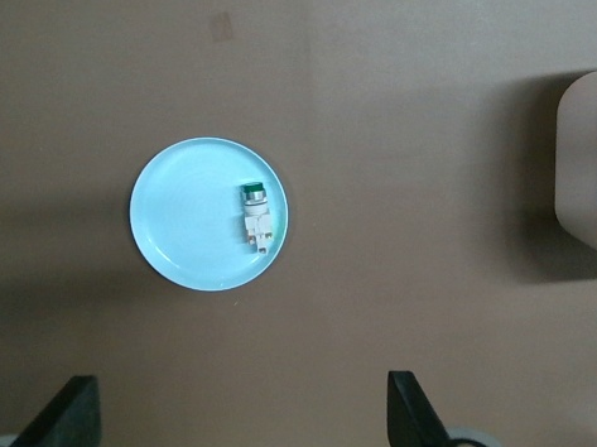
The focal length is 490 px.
Exceeds 0.1 m in width: the light blue plate? True or false?
true
What distance is the light blue plate from the camera at (meters)?
approximately 0.586 m
